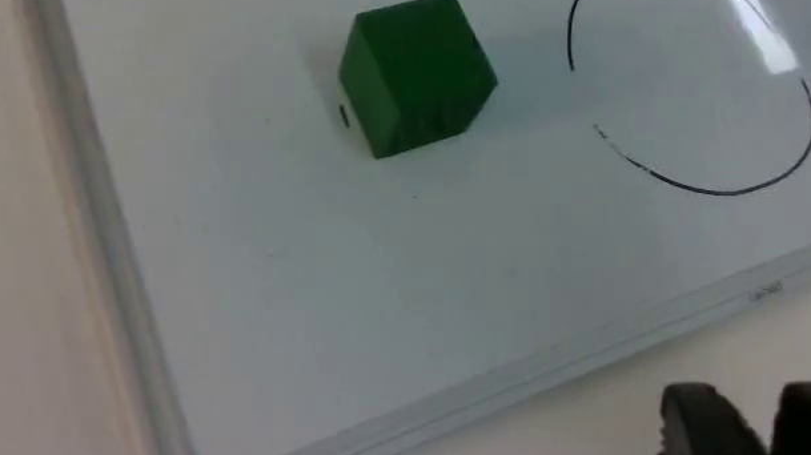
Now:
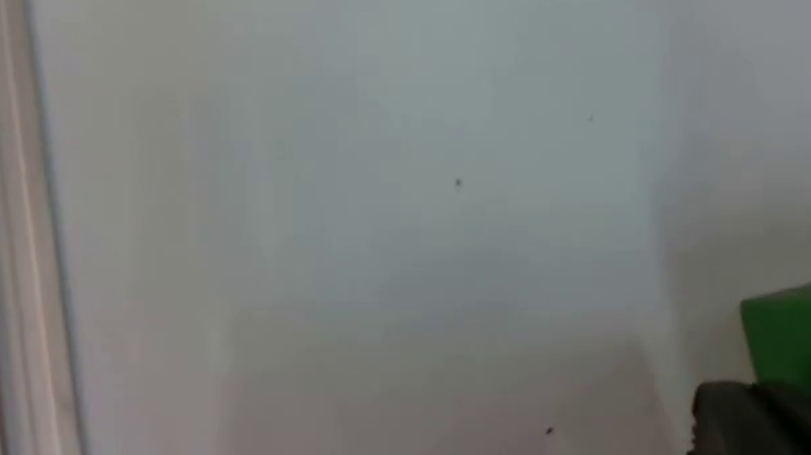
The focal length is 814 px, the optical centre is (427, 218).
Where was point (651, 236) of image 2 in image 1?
[301, 60]
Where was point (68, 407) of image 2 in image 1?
[88, 129]
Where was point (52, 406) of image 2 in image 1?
[82, 129]
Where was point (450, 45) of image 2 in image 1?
[210, 5]
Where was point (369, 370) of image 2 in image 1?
[196, 111]
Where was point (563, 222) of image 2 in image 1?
[264, 59]
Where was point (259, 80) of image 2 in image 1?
[139, 24]
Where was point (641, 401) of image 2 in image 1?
[304, 114]
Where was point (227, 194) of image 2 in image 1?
[133, 61]
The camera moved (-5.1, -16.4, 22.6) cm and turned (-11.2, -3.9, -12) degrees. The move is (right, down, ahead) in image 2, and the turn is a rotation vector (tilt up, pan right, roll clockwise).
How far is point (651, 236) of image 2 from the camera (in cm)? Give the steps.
Same point in image 1: (301, 60)
Lens distortion: small
With the camera's turn undone = (301, 60) rotated by (11.2, 3.9, 12) degrees = (406, -130)
Parallax in y = -130 - 236 = -366 px
Pixels from centre = -130 - 218 = -348 px
Depth = (focal length * move down - pixels from centre * move ahead) / parallax = (814 * (-16.4) - (-348) * 22.6) / (-366) = (-13349.6 - (-7864.8)) / (-366) = -5484.8 / (-366) = 15.0 cm
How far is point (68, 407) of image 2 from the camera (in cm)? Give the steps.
Same point in image 1: (88, 129)
Lens distortion: small
With the camera's turn undone = (88, 129) rotated by (11.2, 3.9, 12) degrees = (179, -98)
Parallax in y = -98 - 407 = -505 px
Pixels from centre = -98 - 218 = -316 px
Depth = (focal length * move down - pixels from centre * move ahead) / parallax = (814 * (-16.4) - (-316) * 22.6) / (-505) = (-13349.6 - (-7141.6)) / (-505) = -6208 / (-505) = 12.3 cm
